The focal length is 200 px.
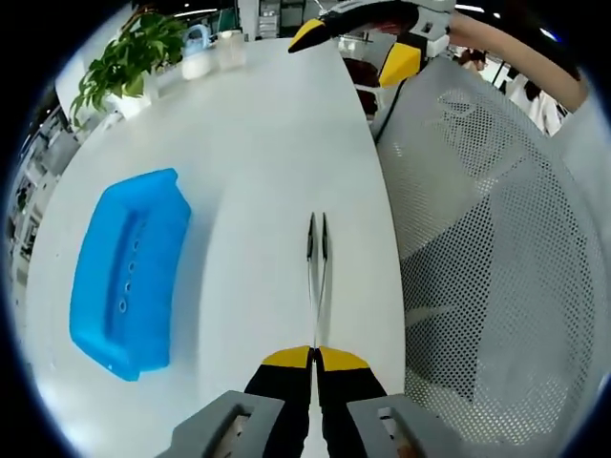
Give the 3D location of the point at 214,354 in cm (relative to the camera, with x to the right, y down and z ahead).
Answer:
(-8.0, 8.3, 12.7)

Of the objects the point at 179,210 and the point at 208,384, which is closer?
the point at 208,384

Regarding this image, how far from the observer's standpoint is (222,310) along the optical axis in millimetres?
142

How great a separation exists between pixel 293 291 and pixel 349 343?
60 millimetres

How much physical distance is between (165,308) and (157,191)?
4.30 inches

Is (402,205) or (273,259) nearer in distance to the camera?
(273,259)

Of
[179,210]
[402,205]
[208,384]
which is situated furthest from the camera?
[402,205]

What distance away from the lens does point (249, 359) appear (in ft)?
0.42

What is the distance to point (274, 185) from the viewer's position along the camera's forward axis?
0.19m

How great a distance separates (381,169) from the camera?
0.21m

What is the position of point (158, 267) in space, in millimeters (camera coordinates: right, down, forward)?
(-123, 15, 122)

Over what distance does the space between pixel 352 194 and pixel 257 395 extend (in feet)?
0.60

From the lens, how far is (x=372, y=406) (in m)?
0.05

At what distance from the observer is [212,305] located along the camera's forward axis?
14.2 cm

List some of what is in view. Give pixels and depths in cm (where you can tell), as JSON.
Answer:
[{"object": "table", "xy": [258, 123], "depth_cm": 24.0}, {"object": "mesh chair", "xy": [496, 239]}, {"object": "blue container", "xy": [157, 239], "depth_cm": 11.9}]

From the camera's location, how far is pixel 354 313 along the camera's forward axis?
0.15m

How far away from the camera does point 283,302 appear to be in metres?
0.15

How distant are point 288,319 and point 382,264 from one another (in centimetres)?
8.9
